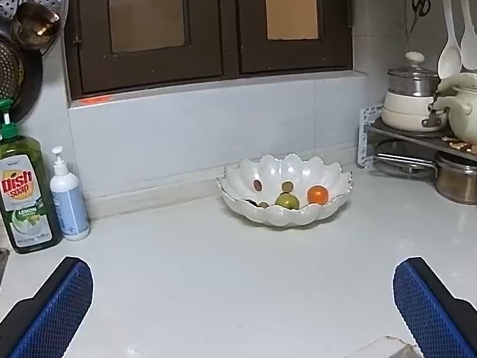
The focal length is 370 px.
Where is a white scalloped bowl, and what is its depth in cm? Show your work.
Position in the image: (331, 177)
Endpoints: (221, 192), (351, 189)
Size in the image = sqrt((351 - 221)^2 + (192 - 189)^2) = 130 px
Real size: about 27.3 cm
Distance = focal length * real size / size in the image = 370 * 27.3 / 130 = 77.7 cm
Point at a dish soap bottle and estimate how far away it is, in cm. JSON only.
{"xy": [24, 192], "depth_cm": 59.4}
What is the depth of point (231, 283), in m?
0.546
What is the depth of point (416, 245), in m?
0.604
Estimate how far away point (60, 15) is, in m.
0.625
